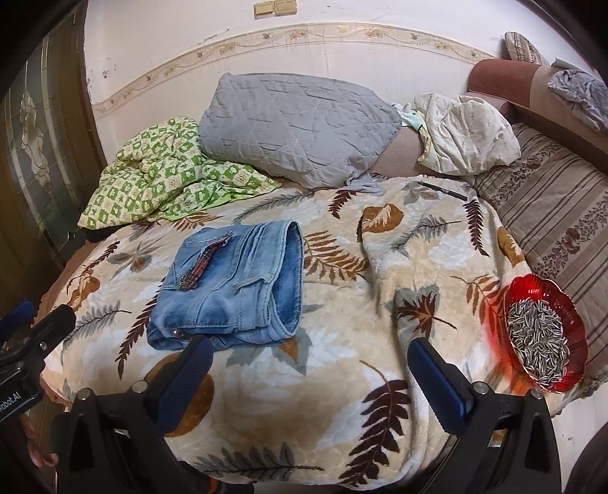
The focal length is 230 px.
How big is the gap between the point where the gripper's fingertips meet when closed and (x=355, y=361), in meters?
0.160

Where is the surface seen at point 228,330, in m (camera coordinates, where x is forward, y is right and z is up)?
(0.239, -0.086, -0.069)

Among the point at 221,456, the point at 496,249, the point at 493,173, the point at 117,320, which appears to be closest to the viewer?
the point at 221,456

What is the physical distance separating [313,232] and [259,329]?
0.267m

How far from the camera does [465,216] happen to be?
1.516 feet

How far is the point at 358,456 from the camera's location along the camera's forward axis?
7.16 inches

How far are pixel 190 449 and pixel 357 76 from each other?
1.161 metres

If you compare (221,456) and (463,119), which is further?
(463,119)

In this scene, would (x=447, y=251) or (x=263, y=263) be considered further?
(x=447, y=251)

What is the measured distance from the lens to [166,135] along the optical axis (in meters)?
0.603

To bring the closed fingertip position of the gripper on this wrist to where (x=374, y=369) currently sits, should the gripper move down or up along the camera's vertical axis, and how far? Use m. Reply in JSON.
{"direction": "down", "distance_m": 0.084}

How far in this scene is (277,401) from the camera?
0.755 ft

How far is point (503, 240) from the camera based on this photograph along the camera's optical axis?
0.353 meters

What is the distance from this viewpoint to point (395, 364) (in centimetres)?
24.8

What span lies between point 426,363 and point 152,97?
1.343 m

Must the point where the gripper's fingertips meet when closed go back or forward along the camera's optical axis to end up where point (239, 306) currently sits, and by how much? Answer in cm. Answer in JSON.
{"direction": "forward", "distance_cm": 11.1}

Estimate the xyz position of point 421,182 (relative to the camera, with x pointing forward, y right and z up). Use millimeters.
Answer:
(609, 344, 253)

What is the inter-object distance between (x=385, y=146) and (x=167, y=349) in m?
0.726

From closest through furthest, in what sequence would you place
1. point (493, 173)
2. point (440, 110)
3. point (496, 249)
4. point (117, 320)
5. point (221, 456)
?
1. point (221, 456)
2. point (117, 320)
3. point (496, 249)
4. point (493, 173)
5. point (440, 110)

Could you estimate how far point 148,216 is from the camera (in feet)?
1.895

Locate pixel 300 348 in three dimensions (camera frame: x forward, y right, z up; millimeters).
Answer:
(278, -9, -101)

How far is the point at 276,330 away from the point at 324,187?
0.431 meters

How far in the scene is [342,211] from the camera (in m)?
0.514

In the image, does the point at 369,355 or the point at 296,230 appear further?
the point at 296,230

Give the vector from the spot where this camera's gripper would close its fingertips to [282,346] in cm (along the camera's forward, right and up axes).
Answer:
(15.3, -3.2, -6.4)

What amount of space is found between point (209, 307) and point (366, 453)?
0.237 m

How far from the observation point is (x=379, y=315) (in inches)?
11.62
